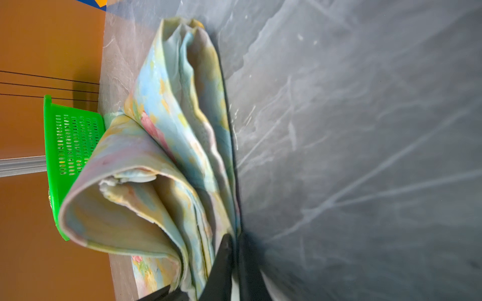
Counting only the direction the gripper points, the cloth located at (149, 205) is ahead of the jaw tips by 1.9 centimetres.
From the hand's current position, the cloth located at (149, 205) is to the left.
